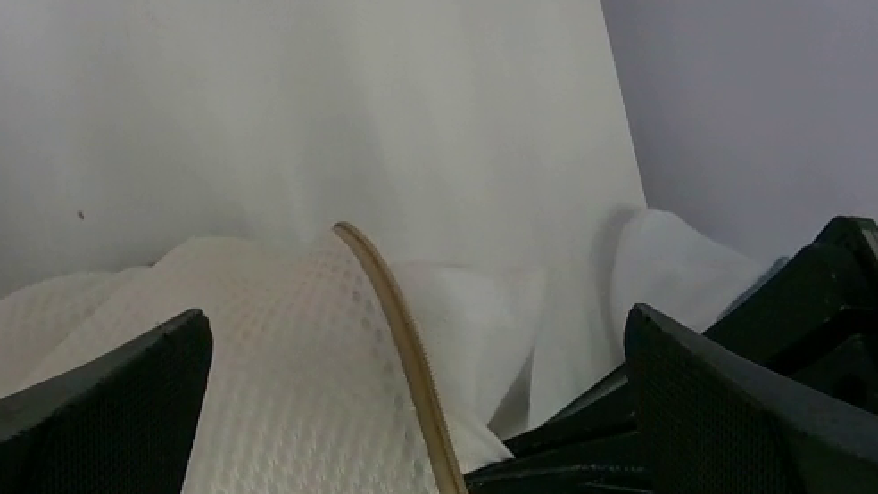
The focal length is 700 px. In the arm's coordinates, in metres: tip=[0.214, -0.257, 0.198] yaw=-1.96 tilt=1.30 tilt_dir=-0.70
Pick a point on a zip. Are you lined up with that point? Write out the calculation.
Zip: pixel (405, 337)
Going straight down, the gripper lands at: (278, 341)
Offset right in the picture ~ 0.017 m
Offset up in the picture ~ 0.000 m
Picture right, in the arm's axes = (cos(yaw), sin(yaw)) = (cos(-1.96), sin(-1.96)) = (-0.379, -0.925)
Picture up, in the arm's axes = (-sin(yaw), cos(yaw)) = (0.925, -0.379)
Move = offset right * picture right + offset up * picture up = 0.017 * (-0.379, -0.925) + 0.000 * (0.925, -0.379) = (-0.006, -0.016) m
Target = tip + move = (0.214, -0.257) + (-0.006, -0.016) = (0.208, -0.273) m
Length of the move = sqrt((-0.006)**2 + (-0.016)**2) = 0.017 m
Lined up (within 0.02 m)? 0.017 < 0.02, so yes
